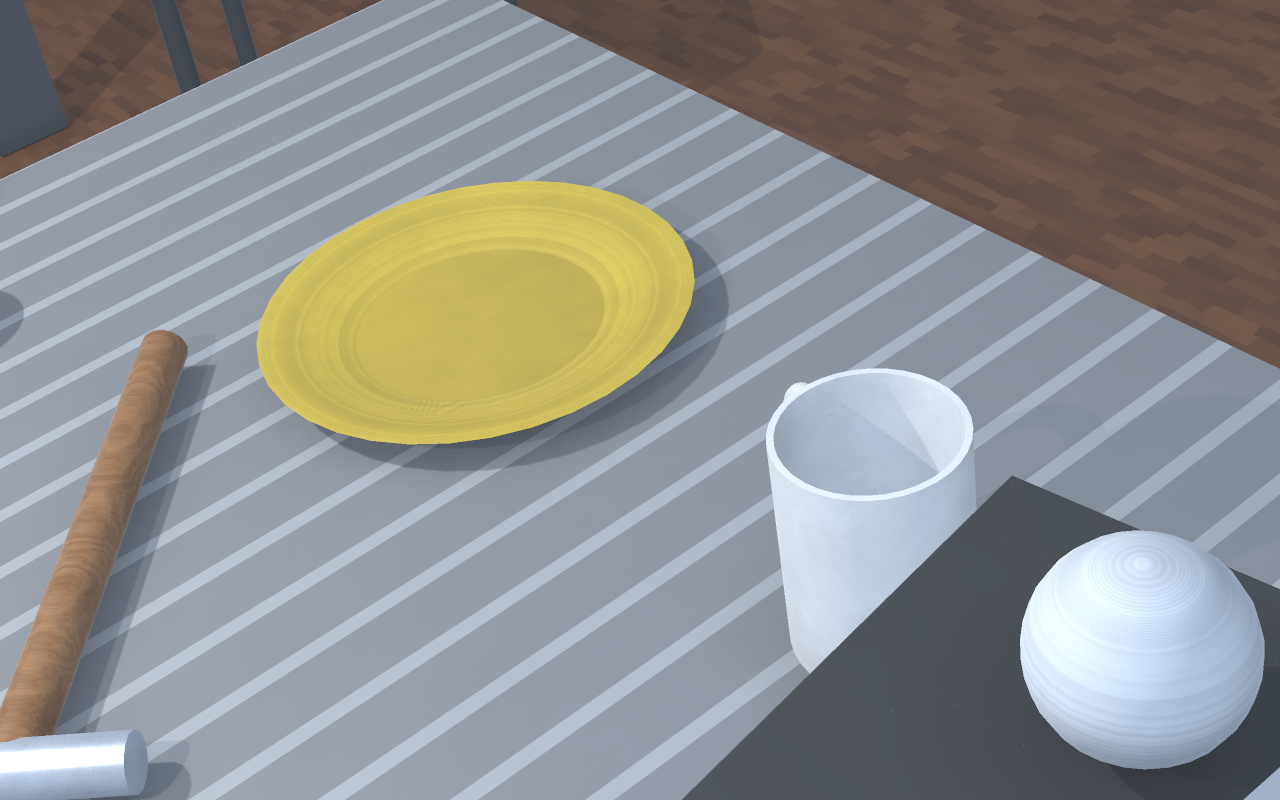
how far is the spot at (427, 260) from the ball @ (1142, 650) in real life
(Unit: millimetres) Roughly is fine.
695mm
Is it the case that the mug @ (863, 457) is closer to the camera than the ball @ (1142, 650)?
No
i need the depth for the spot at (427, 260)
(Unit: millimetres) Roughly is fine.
1077mm
